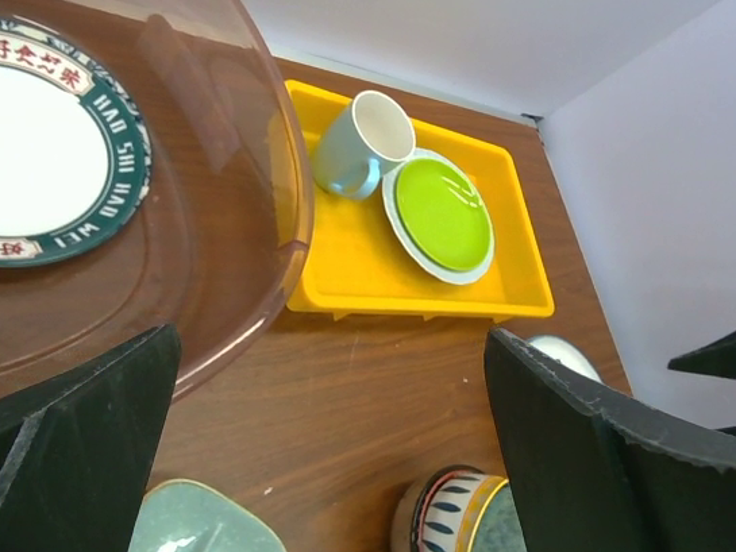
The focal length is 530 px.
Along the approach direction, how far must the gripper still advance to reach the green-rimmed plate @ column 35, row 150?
Around 25.9 cm forward.
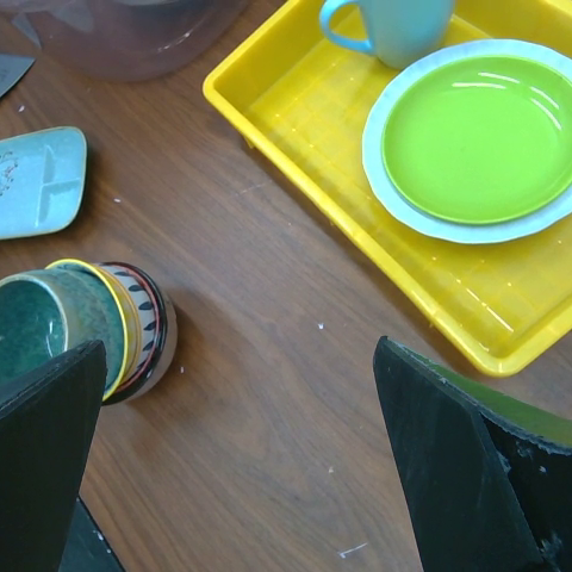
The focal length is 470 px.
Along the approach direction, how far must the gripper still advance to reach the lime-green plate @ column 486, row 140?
Around 25.6 cm forward.
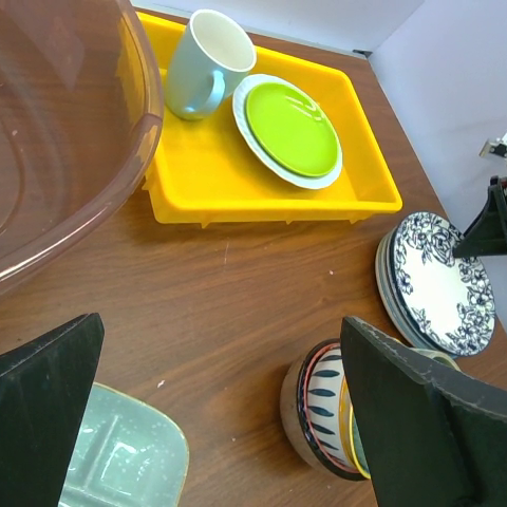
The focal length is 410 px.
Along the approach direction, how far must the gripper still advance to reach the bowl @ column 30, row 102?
Around 30.6 cm forward.
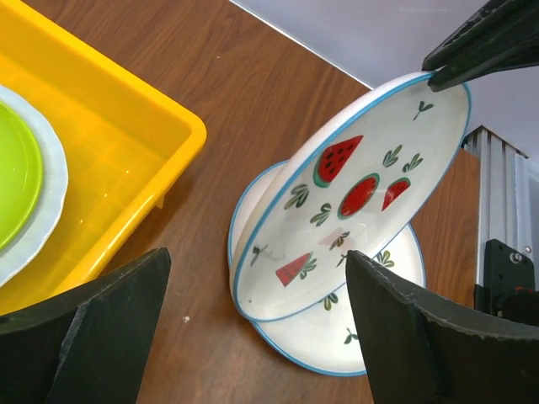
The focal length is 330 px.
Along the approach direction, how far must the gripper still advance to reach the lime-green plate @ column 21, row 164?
Around 8.9 cm forward.
